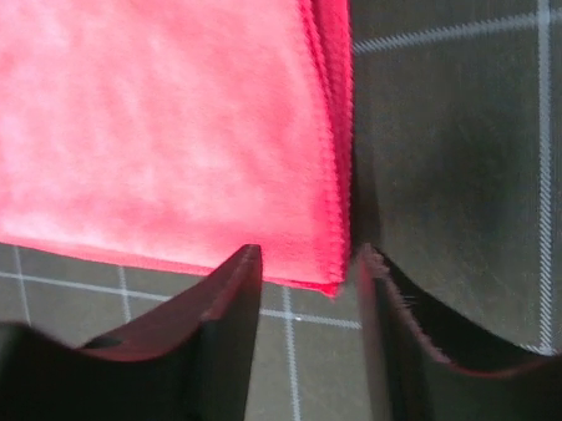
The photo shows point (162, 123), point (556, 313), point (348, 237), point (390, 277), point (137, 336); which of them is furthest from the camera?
point (162, 123)

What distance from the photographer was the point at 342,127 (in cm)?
17.8

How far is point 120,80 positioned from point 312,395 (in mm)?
164

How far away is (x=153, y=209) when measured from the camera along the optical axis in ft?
0.735

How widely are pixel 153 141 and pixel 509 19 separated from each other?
0.486 ft

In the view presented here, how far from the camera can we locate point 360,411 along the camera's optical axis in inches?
8.07

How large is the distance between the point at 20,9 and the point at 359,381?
24.0cm

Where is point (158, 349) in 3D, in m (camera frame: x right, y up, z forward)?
(-0.017, -0.020, 0.070)

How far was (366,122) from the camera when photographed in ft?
0.591

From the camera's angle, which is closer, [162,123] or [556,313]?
[556,313]

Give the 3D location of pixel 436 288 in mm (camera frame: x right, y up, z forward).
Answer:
(58, -29, 177)

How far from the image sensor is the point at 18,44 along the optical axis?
10.14 inches

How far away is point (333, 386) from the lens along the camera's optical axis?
0.210 metres

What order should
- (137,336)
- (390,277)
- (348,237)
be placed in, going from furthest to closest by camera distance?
(348,237) → (390,277) → (137,336)

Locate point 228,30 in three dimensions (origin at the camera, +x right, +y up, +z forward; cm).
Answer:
(-1.9, 6.7, 18.2)

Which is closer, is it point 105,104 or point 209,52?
point 209,52

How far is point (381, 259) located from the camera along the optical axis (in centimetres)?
13.2

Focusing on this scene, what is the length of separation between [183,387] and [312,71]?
12.3cm

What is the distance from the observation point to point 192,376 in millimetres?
72

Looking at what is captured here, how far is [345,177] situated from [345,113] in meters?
0.023

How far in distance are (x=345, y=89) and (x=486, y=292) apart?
8.8 centimetres

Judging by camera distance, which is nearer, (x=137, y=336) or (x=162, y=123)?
(x=137, y=336)

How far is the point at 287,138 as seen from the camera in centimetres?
17.9
